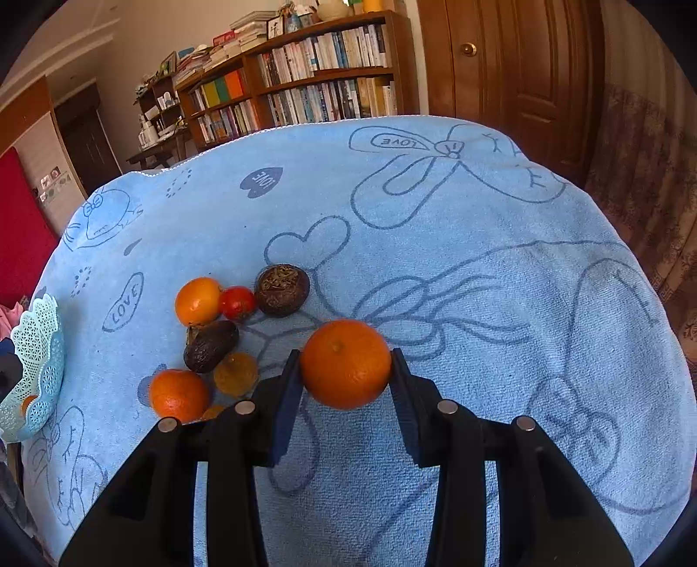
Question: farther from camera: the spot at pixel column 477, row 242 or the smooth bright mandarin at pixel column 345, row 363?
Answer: spot at pixel column 477, row 242

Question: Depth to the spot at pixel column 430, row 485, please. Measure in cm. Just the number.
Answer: 10.0

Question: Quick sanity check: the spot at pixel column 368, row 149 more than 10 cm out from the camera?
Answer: yes

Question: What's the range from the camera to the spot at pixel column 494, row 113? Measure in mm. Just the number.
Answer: 879

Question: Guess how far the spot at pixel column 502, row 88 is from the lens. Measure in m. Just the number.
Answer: 0.774

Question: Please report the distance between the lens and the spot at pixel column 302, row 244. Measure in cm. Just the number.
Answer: 22.5

